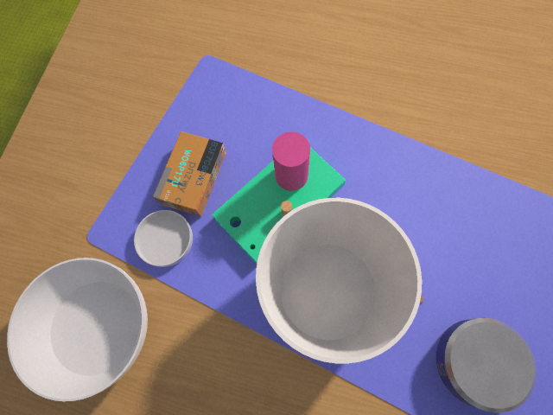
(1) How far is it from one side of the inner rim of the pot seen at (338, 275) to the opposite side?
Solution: About 0.130 m.
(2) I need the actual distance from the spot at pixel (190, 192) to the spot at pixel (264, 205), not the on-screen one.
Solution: About 0.085 m.
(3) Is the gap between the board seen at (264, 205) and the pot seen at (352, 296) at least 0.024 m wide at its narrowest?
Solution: Nope.
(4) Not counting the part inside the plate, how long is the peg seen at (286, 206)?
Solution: About 0.023 m.
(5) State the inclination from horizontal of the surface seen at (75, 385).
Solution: About 59°.
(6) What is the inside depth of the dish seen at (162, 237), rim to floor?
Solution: About 0.011 m.
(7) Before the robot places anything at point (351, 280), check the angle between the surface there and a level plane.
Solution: About 0°.
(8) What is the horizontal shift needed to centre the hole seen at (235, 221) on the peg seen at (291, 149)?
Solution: About 0.084 m.
